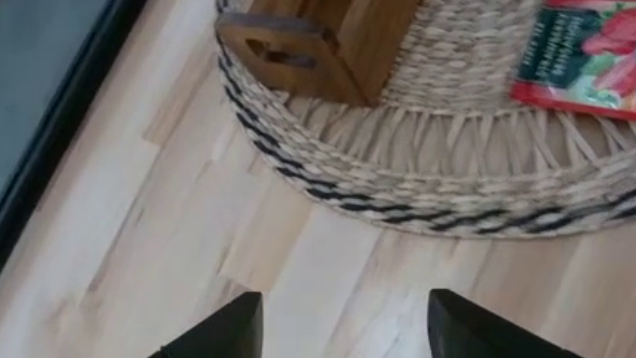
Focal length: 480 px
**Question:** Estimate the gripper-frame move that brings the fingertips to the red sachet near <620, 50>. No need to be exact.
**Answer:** The gripper-frame move from the fingertips to the red sachet near <620, 50> is 14 centimeters right, 6 centimeters up and 14 centimeters forward.

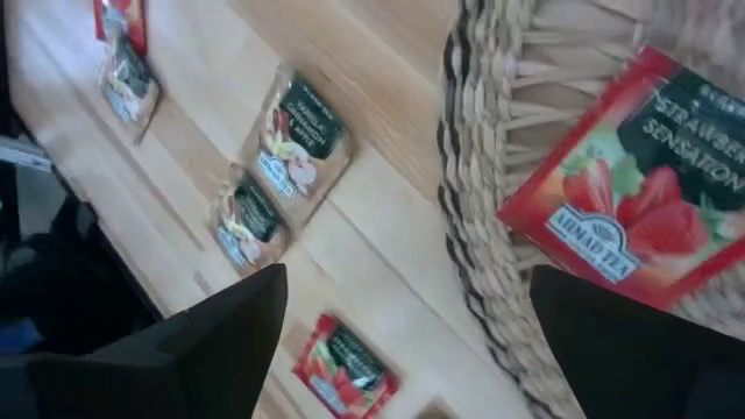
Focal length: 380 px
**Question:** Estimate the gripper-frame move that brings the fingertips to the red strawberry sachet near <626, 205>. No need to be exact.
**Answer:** The gripper-frame move from the fingertips to the red strawberry sachet near <626, 205> is 8 centimeters right, 1 centimeter up and 3 centimeters forward.

